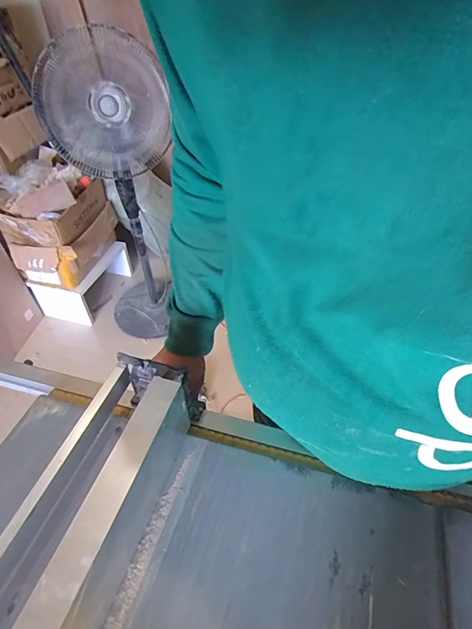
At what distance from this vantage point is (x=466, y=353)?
181mm

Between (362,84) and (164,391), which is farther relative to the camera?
(164,391)

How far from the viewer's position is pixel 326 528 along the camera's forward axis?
35.5 cm

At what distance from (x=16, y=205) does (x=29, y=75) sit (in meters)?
0.53

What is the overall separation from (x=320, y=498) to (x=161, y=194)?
69.36 inches

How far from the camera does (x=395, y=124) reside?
177mm

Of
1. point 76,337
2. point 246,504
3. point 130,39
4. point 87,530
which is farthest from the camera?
point 76,337

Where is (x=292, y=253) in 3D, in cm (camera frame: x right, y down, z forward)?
(3.5, -3.8, 24.5)

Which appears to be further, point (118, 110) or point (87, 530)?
point (118, 110)

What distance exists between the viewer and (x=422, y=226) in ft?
0.63

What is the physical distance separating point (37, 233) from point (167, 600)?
4.702 ft

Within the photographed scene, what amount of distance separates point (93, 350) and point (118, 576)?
1535 millimetres

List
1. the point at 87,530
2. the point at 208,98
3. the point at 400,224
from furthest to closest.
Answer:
the point at 87,530
the point at 208,98
the point at 400,224

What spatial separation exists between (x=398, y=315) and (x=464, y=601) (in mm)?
279

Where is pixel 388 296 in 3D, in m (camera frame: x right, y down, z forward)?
(0.081, -0.010, 0.208)

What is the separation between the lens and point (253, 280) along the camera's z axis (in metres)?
0.28

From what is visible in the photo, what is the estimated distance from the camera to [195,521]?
0.36 metres

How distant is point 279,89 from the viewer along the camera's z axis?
0.658 feet

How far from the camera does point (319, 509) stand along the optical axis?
0.37 meters

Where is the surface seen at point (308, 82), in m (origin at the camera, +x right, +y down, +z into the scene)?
(0.035, -0.113, 0.190)

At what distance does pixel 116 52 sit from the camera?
1.11m

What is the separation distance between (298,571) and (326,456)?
0.347 feet

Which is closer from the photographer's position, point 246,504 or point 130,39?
point 246,504
